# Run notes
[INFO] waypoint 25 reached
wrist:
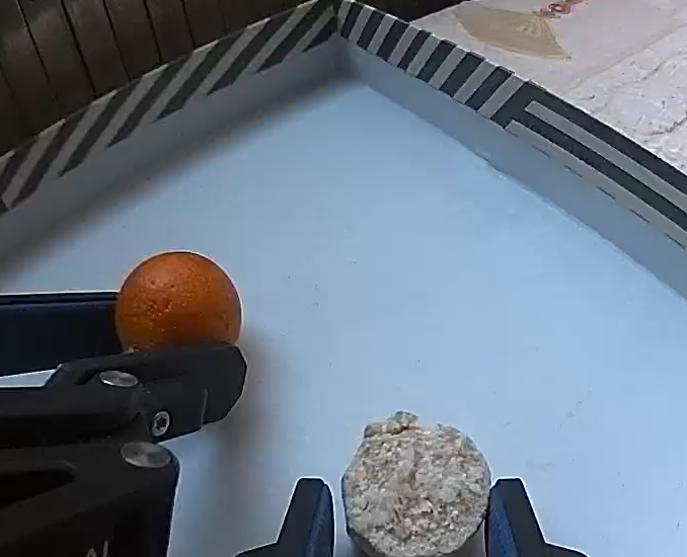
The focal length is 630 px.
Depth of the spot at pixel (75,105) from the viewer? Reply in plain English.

The z-distance from the camera to the spot at pixel (75,105) is 32.3 cm.

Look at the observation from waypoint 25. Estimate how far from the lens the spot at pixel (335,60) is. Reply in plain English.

Looking through the camera, the spot at pixel (335,60) is about 24.7 cm away.

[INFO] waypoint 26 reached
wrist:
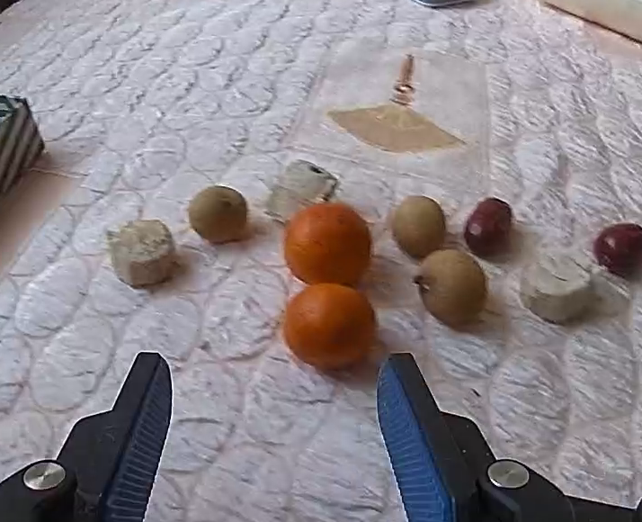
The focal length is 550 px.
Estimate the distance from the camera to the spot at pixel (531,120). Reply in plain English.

In this image, the depth of the spot at pixel (531,120) is roughly 29.6 cm.

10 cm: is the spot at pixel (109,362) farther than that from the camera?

yes

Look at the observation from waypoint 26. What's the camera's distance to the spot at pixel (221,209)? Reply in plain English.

From where the picture was taken, the spot at pixel (221,209) is about 22.8 cm away.

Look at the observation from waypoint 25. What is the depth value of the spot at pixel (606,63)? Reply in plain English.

The spot at pixel (606,63) lies at roughly 25.1 cm from the camera.

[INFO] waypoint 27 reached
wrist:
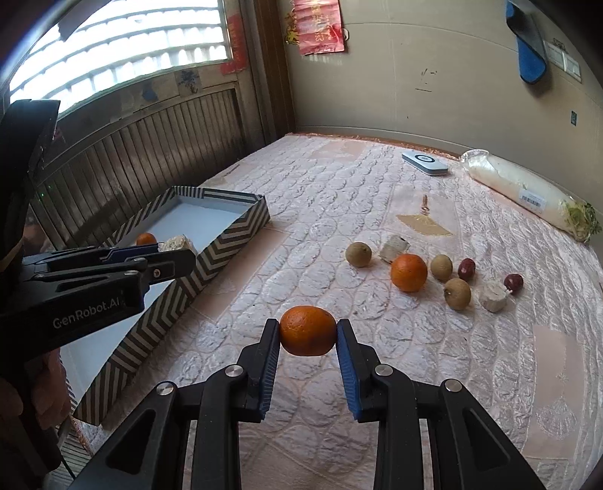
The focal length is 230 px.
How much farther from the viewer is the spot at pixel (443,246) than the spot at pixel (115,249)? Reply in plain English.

Relative to the camera, the spot at pixel (443,246) is deeper than the spot at pixel (115,249) by 10.9 cm.

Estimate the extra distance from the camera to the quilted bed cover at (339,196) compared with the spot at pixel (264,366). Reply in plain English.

The distance from the camera to the quilted bed cover at (339,196) exceeds that to the spot at pixel (264,366) by 24.0 cm.

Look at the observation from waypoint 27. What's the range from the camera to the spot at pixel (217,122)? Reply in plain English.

Along the camera's viewing axis, the spot at pixel (217,122) is 53.3 cm out.

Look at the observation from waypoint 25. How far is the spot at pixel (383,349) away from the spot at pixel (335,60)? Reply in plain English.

The straight-line distance between the spot at pixel (383,349) and the spot at pixel (335,60) is 13.9 cm.

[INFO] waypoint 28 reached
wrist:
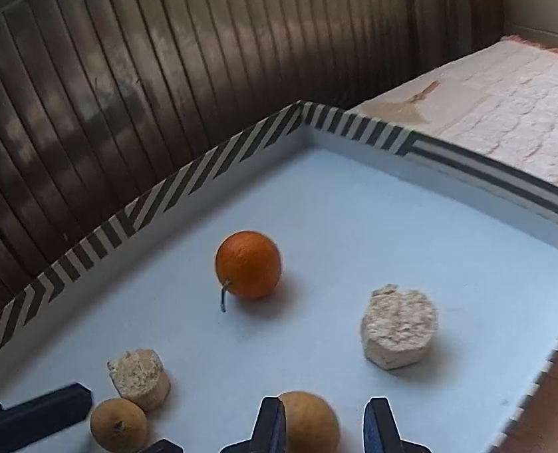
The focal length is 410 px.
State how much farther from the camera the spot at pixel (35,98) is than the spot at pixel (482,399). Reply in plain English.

The difference in camera distance, the spot at pixel (35,98) minus the spot at pixel (482,399), is 14.8 cm.

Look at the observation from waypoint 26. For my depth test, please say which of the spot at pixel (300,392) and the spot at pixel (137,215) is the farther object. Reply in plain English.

Between the spot at pixel (300,392) and the spot at pixel (137,215), the object deeper in the scene is the spot at pixel (137,215).

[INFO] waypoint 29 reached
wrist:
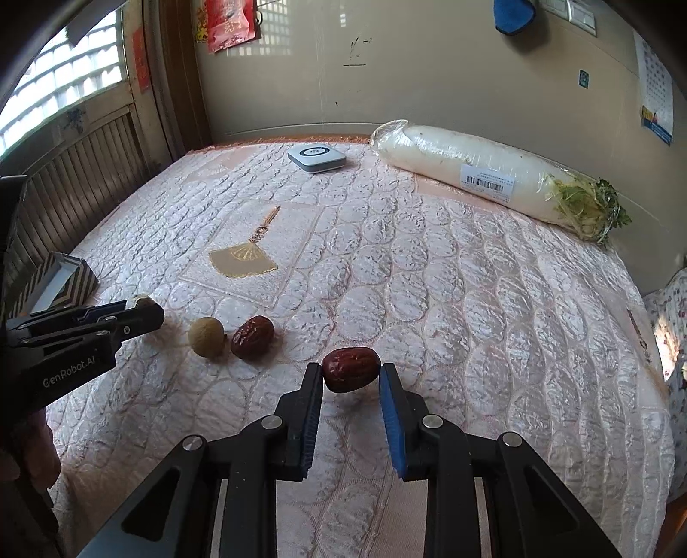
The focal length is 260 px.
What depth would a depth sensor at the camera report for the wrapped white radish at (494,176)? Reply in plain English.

From the viewpoint of this photo, the wrapped white radish at (494,176) is 21.9 cm away.

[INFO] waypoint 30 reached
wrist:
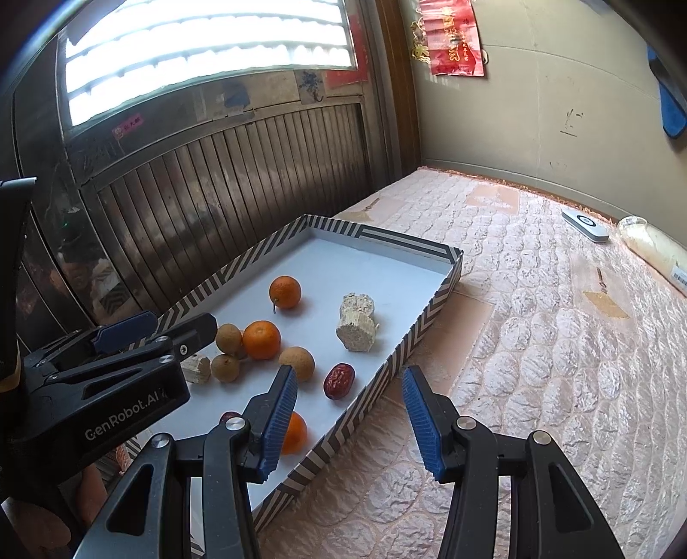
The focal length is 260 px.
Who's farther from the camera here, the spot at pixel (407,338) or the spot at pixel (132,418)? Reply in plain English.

Comparing how far the spot at pixel (407,338) and the spot at pixel (132,418) are from the camera, the farther is the spot at pixel (407,338).

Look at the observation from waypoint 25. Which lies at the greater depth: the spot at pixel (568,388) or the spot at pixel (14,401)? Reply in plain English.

Between the spot at pixel (568,388) and the spot at pixel (14,401), the greater distance from the camera belongs to the spot at pixel (568,388).

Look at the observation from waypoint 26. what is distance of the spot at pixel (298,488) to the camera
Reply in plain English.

The camera sees the spot at pixel (298,488) at a depth of 16.8 cm.

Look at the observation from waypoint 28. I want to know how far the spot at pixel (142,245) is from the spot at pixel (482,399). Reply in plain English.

Measured point to point, the spot at pixel (142,245) and the spot at pixel (482,399) are 20.7 cm apart.

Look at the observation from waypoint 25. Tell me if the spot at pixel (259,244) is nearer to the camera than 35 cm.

yes

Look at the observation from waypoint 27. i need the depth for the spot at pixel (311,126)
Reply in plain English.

From the lens, the spot at pixel (311,126) is about 74.6 cm away.

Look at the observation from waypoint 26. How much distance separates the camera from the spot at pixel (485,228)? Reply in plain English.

The distance between the lens and the spot at pixel (485,228) is 22.4 cm.

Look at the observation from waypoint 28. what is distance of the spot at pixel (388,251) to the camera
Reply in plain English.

The distance between the camera and the spot at pixel (388,251) comes out to 20.6 cm.

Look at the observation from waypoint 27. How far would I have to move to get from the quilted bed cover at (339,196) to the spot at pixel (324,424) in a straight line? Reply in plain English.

The direct distance between the quilted bed cover at (339,196) and the spot at pixel (324,424) works out to 28.7 cm.

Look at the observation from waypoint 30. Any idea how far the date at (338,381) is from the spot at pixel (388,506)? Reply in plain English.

The Euclidean distance from the date at (338,381) to the spot at pixel (388,506) measures 9.3 cm.

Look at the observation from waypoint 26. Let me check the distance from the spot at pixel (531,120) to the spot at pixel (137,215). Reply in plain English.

The distance separating the spot at pixel (531,120) and the spot at pixel (137,215) is roughly 22.2 cm.

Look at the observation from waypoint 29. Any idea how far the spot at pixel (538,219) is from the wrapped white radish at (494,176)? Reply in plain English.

Going straight from the spot at pixel (538,219) to the wrapped white radish at (494,176) covers 7.3 cm.

